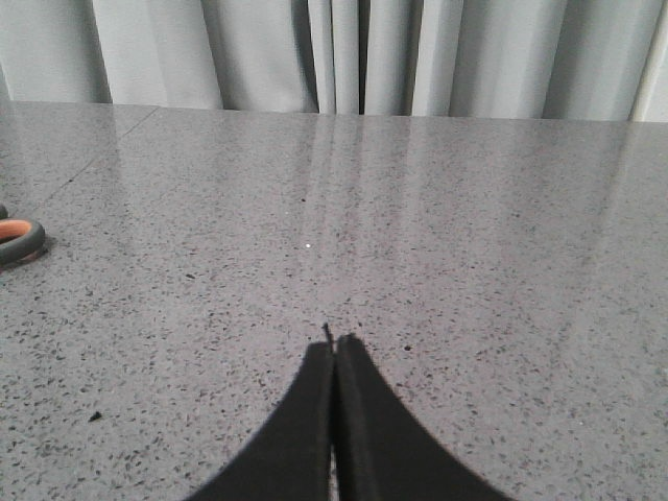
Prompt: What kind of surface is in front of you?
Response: A speckled grey, granite-like surface

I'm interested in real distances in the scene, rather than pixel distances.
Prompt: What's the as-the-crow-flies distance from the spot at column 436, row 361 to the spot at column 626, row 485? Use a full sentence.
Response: The spot at column 626, row 485 lies at a distance from the spot at column 436, row 361 of about 82 mm.

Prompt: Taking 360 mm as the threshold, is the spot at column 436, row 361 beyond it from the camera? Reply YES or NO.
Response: NO

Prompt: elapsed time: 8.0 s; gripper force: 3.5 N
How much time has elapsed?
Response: 8.0 s

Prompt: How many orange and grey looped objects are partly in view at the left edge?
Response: One

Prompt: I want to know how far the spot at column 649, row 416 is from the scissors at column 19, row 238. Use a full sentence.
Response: From the spot at column 649, row 416 to the scissors at column 19, row 238 it is 321 mm.

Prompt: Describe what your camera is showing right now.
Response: A mostly empty speckled grey surface with a dark pointed shape at the bottom centre, part of a grey and orange looped object at the left edge, and pale vertical folds or panels along the back.

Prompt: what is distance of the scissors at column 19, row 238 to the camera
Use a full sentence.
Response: The z-distance from the camera to the scissors at column 19, row 238 is 288 mm.

